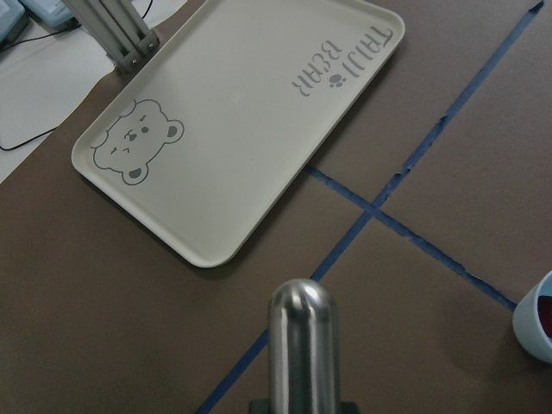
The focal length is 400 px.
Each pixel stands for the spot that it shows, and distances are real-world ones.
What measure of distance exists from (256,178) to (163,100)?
0.573 ft

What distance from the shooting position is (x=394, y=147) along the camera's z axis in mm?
421

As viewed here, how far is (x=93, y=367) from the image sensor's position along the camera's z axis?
403 millimetres

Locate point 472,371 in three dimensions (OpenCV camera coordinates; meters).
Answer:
(0.163, 0.135, 0.334)

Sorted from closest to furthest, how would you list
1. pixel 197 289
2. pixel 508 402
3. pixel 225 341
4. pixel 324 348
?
pixel 324 348
pixel 508 402
pixel 225 341
pixel 197 289

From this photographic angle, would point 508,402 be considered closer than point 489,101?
Yes

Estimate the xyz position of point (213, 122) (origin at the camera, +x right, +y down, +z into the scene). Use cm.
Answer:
(-7.6, -10.5, 48.1)

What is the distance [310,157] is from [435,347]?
0.219 metres

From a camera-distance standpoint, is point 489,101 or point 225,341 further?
point 489,101

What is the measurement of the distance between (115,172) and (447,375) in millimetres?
412

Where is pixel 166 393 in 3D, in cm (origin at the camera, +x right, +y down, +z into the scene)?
(-10.5, 17.5, 37.9)

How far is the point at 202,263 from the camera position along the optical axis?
1.354ft

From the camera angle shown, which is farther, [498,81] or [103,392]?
[498,81]

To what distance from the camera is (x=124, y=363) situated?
39.8 centimetres

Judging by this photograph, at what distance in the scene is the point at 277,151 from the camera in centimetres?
44.7

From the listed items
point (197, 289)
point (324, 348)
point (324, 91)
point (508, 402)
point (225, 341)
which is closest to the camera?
point (324, 348)

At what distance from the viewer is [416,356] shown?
0.347 metres

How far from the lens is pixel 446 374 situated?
337mm

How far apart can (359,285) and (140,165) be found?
0.953 ft

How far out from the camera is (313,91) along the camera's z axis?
1.528 ft

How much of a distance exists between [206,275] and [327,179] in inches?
6.33

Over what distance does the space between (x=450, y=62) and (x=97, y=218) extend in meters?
0.437

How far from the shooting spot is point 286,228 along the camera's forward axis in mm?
414
